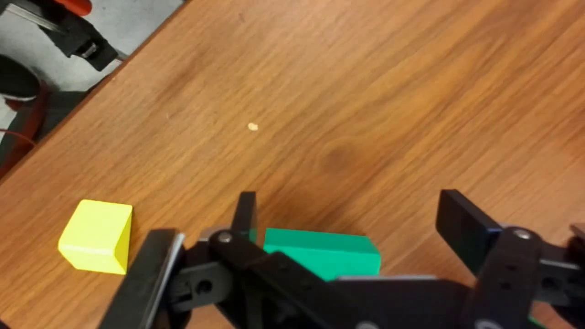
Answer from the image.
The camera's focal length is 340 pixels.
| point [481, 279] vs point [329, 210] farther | Point [329, 210]. |
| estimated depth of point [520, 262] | 93 mm. |
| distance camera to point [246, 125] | 193 mm. |
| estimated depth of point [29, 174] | 193 mm. |
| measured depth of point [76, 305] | 204 mm. |
